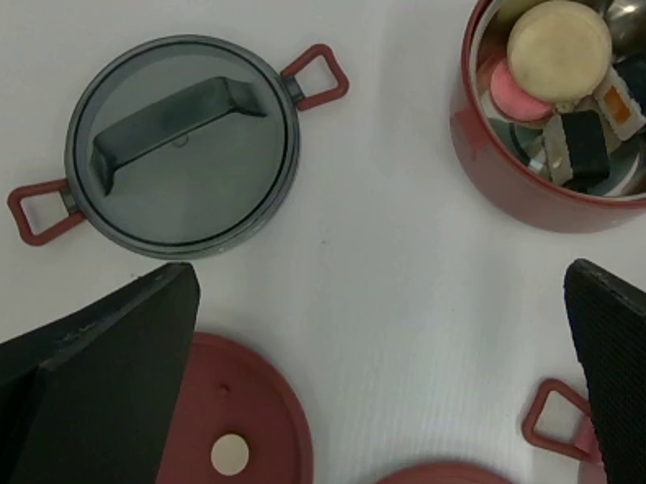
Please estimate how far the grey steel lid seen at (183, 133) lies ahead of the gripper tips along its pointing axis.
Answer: That'd be 175 millimeters.
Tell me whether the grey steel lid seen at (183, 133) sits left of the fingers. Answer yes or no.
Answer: yes
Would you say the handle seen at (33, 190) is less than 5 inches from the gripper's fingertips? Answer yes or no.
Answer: no
